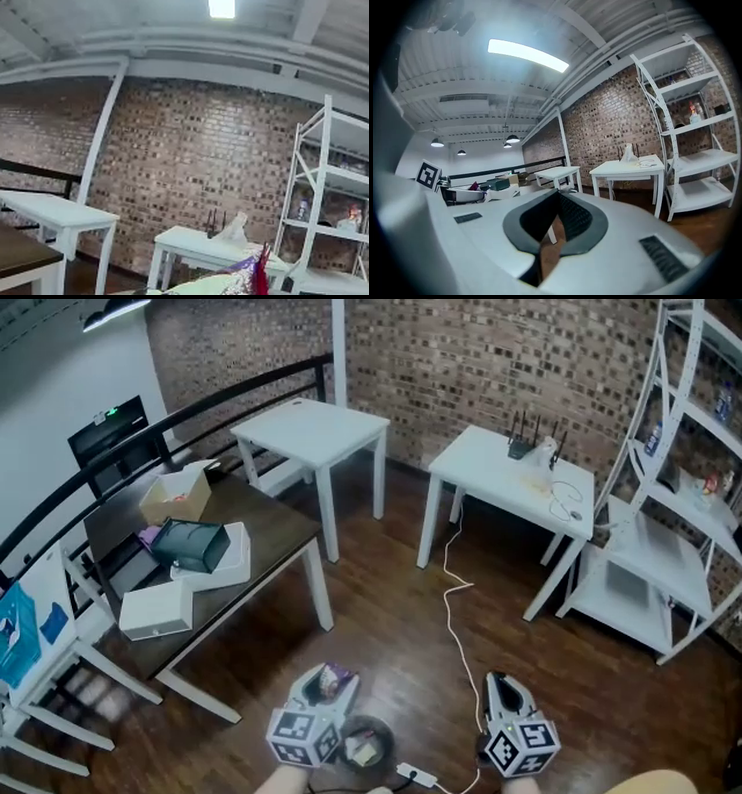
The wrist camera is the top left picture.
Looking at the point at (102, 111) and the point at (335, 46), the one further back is the point at (102, 111).
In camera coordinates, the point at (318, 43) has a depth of 187 cm.
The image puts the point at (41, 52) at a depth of 288 cm.
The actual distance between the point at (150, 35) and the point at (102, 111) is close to 107 cm.
